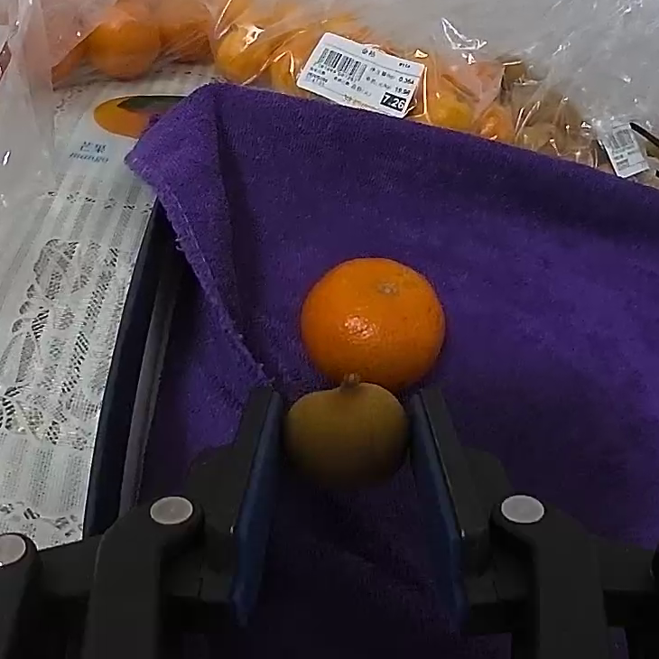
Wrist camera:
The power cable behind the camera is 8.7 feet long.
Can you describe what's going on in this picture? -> A black gripper holds a small brownish fruit just in front of an orange citrus fruit on a purple cloth, with clear bags of fruit behind and a white lacy-patterned surface to the left.
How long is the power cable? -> The power cable is 8.7 feet long.
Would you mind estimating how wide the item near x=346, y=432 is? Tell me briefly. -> The estimated width of the item near x=346, y=432 is 1.0 inches.
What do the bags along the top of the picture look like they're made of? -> They appear to be made of thin, clear plastic.
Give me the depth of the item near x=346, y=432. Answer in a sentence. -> The distance between the camera and the item near x=346, y=432 comes out to 4.2 inches.
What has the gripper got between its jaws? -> A small, round, olive-brown fruit
